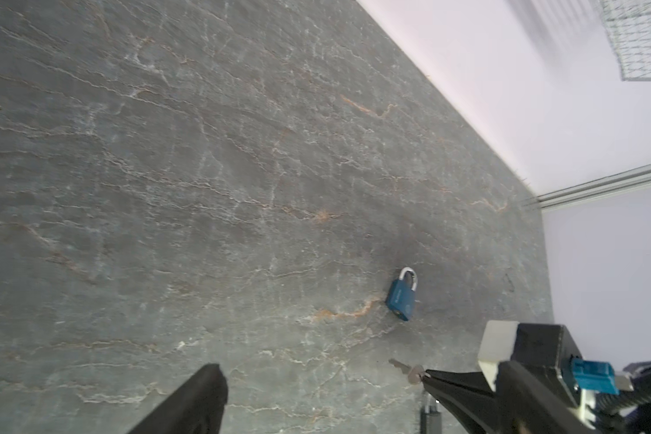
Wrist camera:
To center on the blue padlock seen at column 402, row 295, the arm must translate right.
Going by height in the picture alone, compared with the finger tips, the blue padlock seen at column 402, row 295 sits higher.
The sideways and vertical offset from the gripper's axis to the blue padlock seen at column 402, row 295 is 0.07 m to the right and 0.17 m down.
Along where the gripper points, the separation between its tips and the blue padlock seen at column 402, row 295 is 0.23 m.
